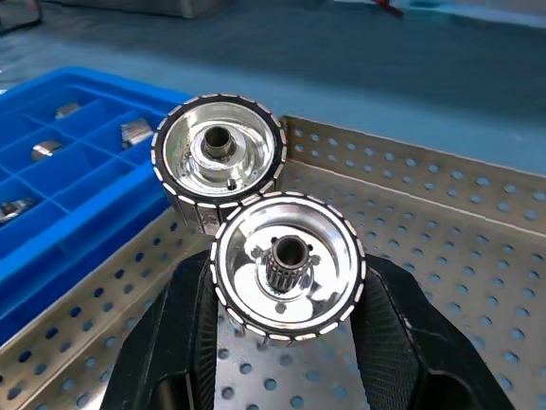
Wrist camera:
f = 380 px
The metal rollers at (288,265) width?
(A) 0.4cm (B) 0.9cm (C) 1.7cm (D) 3.4cm
D
